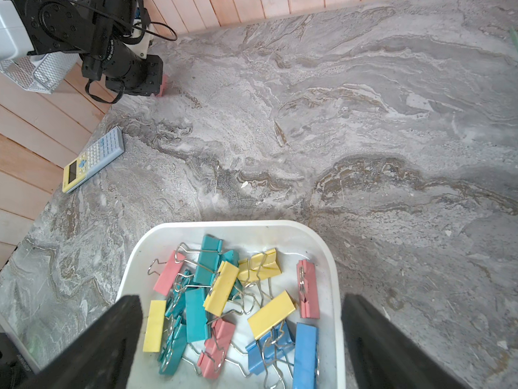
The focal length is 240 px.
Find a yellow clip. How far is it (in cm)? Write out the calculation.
Pixel: (277, 310)
Endpoints: (251, 329), (291, 299)
Span in the image = sqrt((291 - 251)^2 + (329 - 299)^2) = 50 px
Real span: about 5.0 cm
Distance = focal length * real span / span in the image = 240 * 5.0 / 50 = 24.0 cm
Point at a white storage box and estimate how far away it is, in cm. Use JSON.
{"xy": [246, 236], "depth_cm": 28.3}
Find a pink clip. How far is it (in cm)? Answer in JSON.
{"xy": [306, 267], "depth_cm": 26.8}
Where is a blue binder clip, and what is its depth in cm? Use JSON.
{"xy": [306, 332], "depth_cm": 23.4}
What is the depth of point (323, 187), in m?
0.321
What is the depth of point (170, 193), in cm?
42.5
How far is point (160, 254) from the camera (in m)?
0.322
